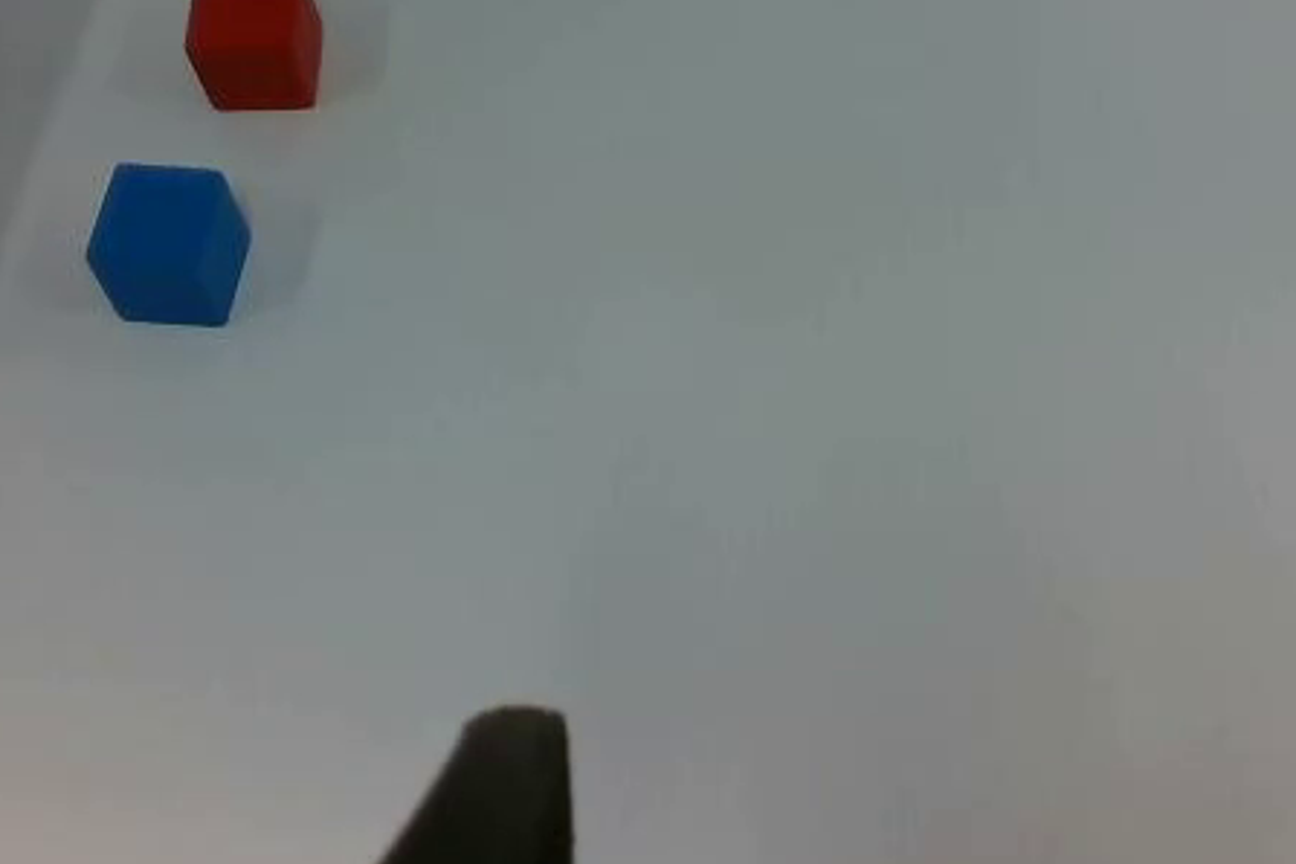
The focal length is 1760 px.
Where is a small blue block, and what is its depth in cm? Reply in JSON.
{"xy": [166, 253], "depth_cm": 44.1}
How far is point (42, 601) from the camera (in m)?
0.42
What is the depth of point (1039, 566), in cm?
41.5
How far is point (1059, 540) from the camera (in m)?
0.42
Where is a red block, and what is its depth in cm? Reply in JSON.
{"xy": [256, 30], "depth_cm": 47.8}
